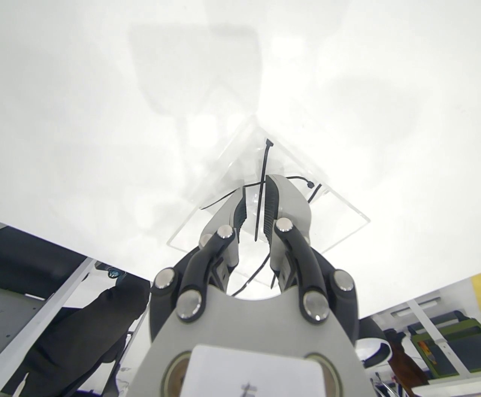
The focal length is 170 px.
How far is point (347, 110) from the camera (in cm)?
11.1
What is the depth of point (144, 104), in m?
0.105
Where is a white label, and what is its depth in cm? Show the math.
Location: (216, 371)
Endpoints: (187, 370), (322, 370)
Size in the image = 322 - 187 = 135 px
True size ≈ 3.5 cm
Depth = focal length · true size / size in the image = 170 · 3.5 / 135 = 4.4 cm
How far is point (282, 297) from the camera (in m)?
0.061
